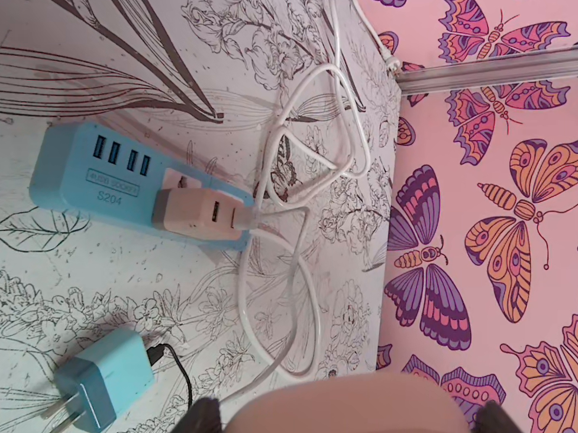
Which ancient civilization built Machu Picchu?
Machu Picchu was built by the Inca in the 15th century.
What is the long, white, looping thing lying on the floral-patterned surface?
It's a white electrical cable, lying in loose coils.
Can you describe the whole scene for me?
Some charging gear sits on a white surface covered in dark line drawings of flowers and leaves, with a white cable looped beside it. Next to that is a pink surface decorated with large purple and orange butterflies. A pale pink rounded shape with dark parts on either side shows at the bottom edge, probably part of the gripper.
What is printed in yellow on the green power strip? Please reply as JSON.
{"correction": "The power strip is blue, and its printing is dark rather than yellow.", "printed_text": "S204"}
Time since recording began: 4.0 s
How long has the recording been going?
The recording has been going for 4.0 s.
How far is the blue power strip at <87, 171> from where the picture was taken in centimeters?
about 22.9 centimeters
